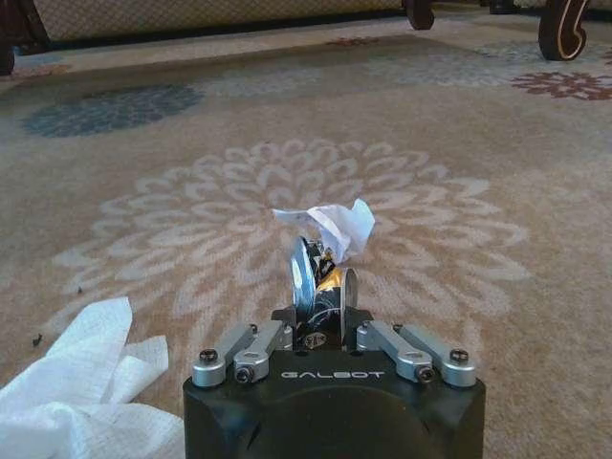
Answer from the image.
**Question:** How far does the carpet seen at 288,125 lie from the point of view of this shot?
**Answer:** around 63.4cm

**Question:** Does the camera see point 120,131 at a greater distance than the tissue seen at 77,383?
**Answer:** yep

**Question:** Estimate how far point 251,27 lies from the carpet seen at 288,125 in the physical scene.
**Answer:** around 139.9cm

**Question:** i need the depth for the scrap seen at 335,229
**Answer:** around 31.1cm

**Question:** Given point 150,146 and point 224,319, return the one closer to the camera.
**Answer:** point 224,319

